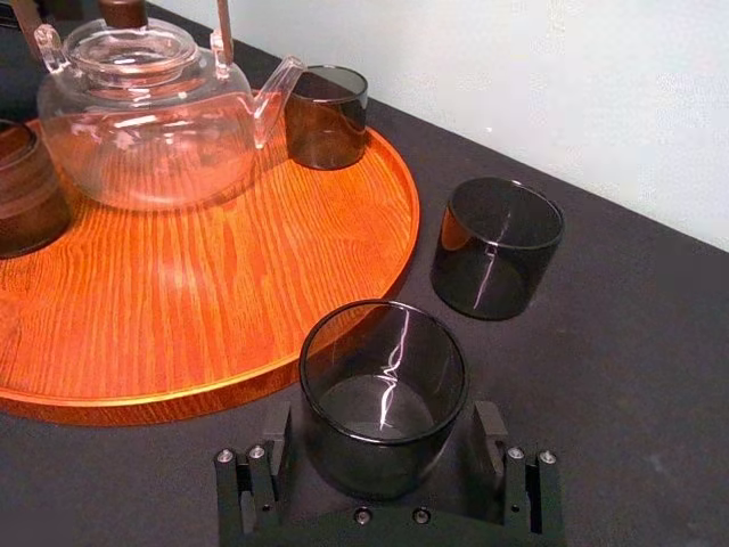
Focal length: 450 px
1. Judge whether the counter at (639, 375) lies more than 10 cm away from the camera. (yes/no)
Yes.
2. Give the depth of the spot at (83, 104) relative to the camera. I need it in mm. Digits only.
270
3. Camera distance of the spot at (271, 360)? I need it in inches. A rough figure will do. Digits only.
9
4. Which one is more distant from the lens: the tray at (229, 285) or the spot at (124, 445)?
tray at (229, 285)
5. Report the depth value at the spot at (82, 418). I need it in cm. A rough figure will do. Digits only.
20
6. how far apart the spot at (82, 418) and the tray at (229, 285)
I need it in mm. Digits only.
102
